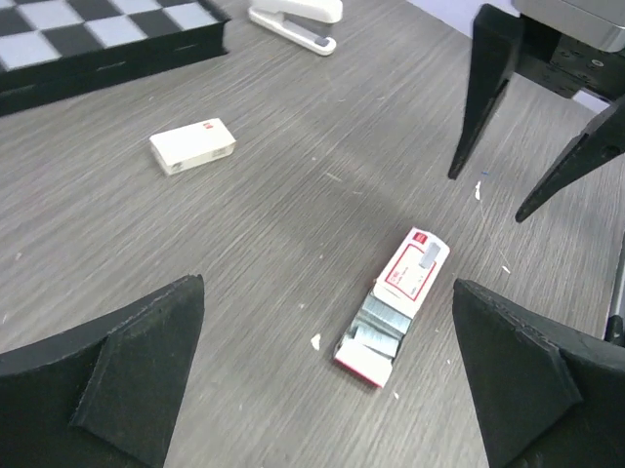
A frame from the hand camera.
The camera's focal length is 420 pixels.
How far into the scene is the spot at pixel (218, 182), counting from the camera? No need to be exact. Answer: Depth: 34 centimetres.
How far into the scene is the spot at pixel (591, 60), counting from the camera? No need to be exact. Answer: Depth: 19 centimetres.
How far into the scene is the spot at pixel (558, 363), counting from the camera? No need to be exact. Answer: Depth: 8 centimetres.
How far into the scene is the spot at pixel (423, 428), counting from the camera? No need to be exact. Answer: Depth: 26 centimetres.
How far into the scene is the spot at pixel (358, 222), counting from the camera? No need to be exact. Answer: Depth: 35 centimetres.
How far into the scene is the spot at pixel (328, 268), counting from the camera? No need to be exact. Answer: Depth: 32 centimetres.
